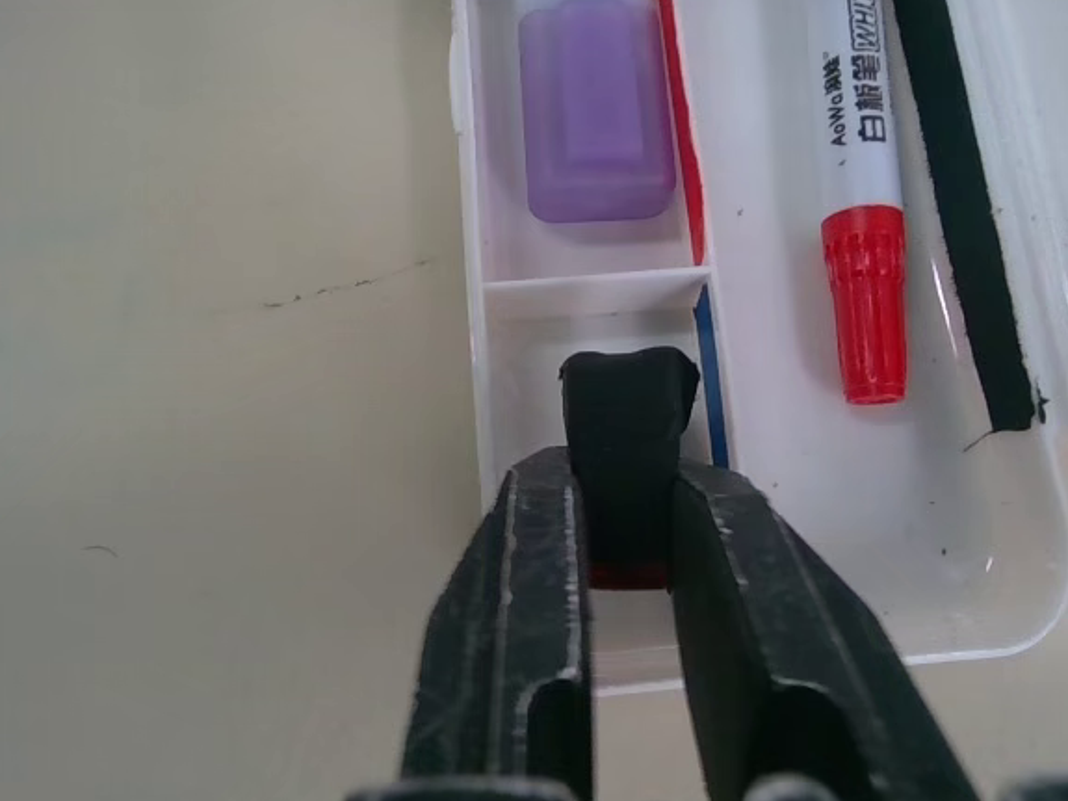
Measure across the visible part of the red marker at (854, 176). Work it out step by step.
Actual span ≈ 1.2 cm
Endpoints: (823, 179), (899, 173)
Span in pixels = sqrt((899 - 823)^2 + (179 - 173)^2) = 76 px
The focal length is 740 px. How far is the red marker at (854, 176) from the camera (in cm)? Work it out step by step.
Depth = focal length * actual span / span in pixels = 740 * 1.2 / 76 = 11.7 cm
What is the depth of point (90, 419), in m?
0.123
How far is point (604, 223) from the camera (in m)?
0.130
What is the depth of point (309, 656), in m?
0.116
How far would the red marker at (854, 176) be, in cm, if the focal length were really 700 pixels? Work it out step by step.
Depth = focal length * actual span / span in pixels = 700 * 1.2 / 76 = 11.1 cm
